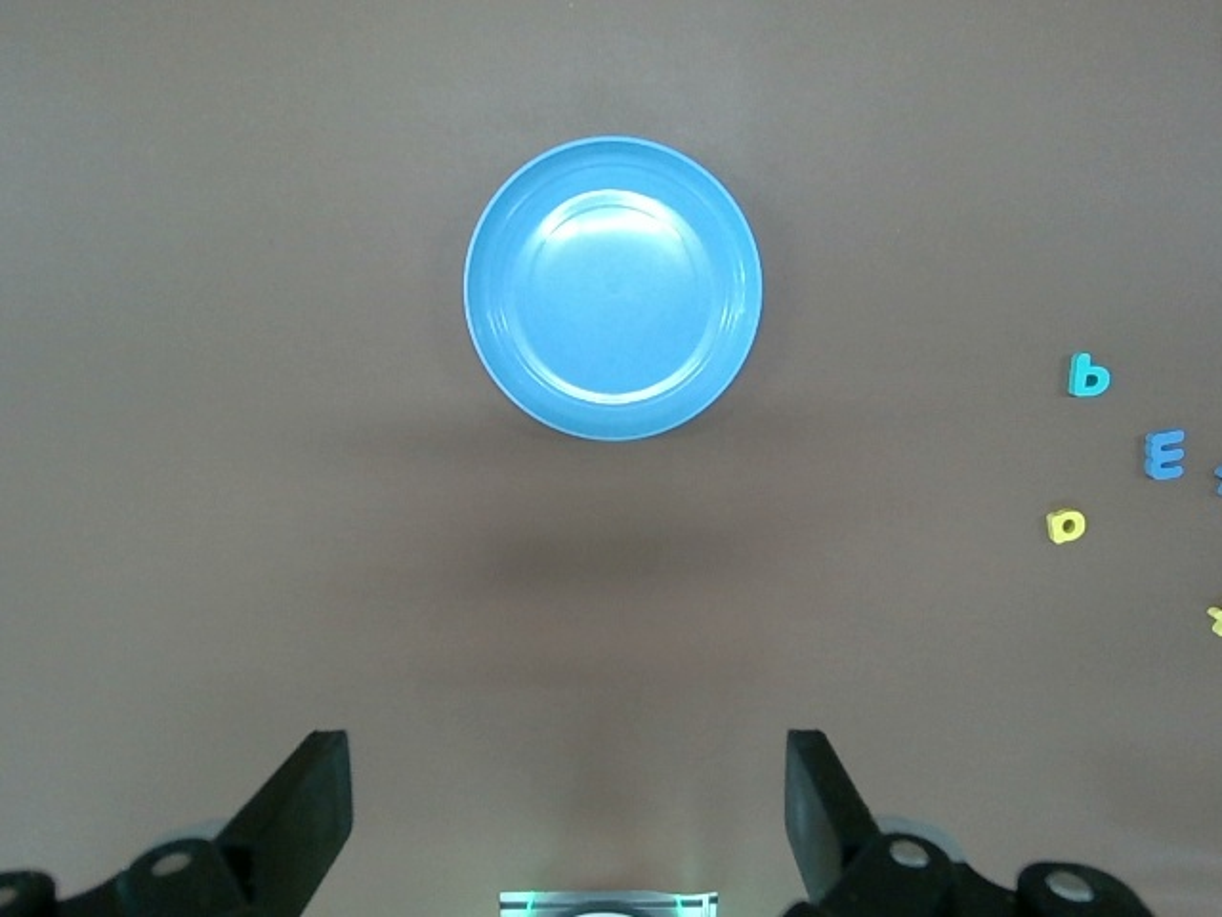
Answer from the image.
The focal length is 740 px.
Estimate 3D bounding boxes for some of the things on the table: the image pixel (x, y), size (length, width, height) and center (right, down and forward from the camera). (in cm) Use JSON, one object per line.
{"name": "blue plate", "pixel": [613, 285], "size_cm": [19.2, 19.1, 1.8], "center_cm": [0.2, -11.1, 50.4]}

